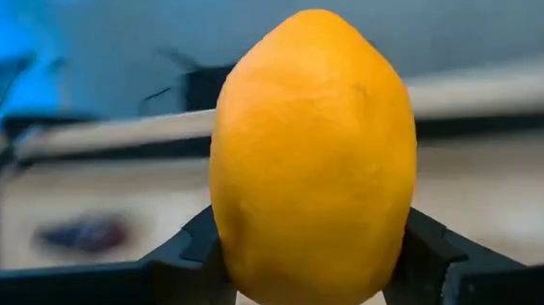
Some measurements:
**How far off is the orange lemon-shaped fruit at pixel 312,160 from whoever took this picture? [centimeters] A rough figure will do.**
6 cm.

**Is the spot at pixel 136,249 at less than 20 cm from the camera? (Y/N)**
N.

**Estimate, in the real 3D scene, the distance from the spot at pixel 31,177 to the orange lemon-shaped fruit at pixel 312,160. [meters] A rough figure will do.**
0.46 m.

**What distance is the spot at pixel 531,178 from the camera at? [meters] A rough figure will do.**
0.18 m.

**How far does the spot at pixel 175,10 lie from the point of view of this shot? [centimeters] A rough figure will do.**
30 cm.

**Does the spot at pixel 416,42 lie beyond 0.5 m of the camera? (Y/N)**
N.

